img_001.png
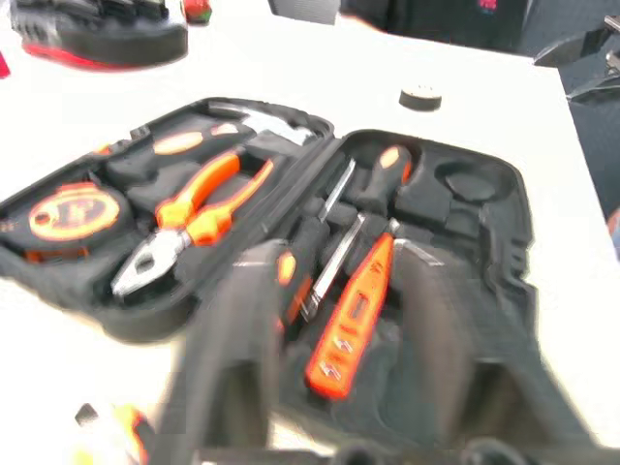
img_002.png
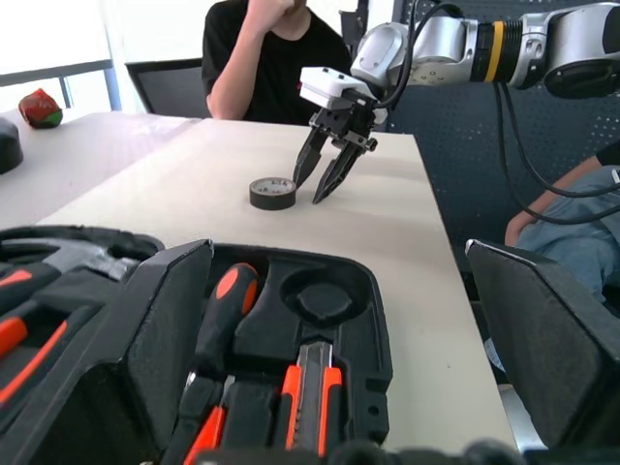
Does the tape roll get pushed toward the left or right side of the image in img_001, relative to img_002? Right
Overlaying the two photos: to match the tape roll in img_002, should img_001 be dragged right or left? Left
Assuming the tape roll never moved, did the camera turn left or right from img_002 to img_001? Left
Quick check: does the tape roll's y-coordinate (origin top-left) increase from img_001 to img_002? Yes
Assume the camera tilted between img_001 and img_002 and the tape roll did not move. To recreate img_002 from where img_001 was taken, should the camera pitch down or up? Up
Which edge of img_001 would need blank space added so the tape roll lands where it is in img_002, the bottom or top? Top
